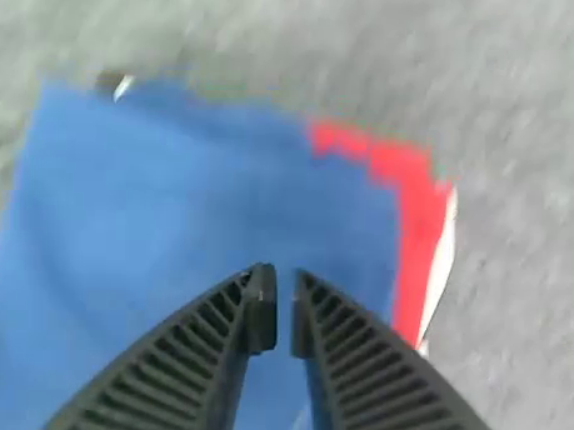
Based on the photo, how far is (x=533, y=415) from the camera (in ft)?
1.015

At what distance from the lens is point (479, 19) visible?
31.9 centimetres

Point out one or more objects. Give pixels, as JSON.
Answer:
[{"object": "red shirt", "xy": [413, 229]}, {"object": "blue shirt", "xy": [183, 216]}]

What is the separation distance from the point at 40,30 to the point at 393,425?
0.242 m

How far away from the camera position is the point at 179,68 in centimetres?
27.3

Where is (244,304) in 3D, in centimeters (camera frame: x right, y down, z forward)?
(-0.9, 1.8, 11.7)

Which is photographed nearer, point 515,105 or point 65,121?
point 65,121

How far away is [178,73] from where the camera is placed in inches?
10.73

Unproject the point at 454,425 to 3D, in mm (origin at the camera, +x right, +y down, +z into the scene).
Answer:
(25, 31, 84)

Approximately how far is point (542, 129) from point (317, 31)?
0.479 ft

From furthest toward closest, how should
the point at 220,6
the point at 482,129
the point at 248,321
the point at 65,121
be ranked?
the point at 482,129
the point at 220,6
the point at 65,121
the point at 248,321

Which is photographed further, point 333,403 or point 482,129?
point 482,129

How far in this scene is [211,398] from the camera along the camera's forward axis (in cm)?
9.2

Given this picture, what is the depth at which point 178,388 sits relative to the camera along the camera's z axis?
0.093 m

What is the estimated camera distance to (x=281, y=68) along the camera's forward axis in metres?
0.287

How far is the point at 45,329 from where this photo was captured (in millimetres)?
178

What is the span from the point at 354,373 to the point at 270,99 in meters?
0.206

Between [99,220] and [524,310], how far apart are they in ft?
0.785
